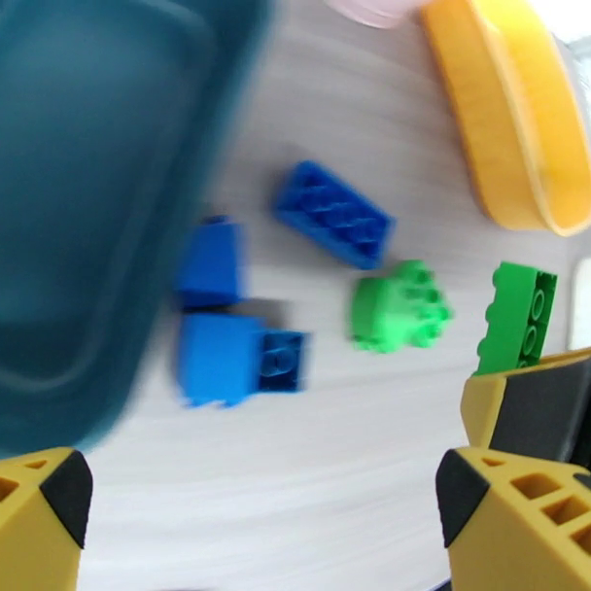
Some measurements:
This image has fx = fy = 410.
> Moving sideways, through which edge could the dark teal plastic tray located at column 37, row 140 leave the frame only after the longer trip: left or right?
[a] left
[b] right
b
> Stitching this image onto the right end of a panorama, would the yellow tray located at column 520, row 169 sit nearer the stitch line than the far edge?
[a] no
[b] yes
a
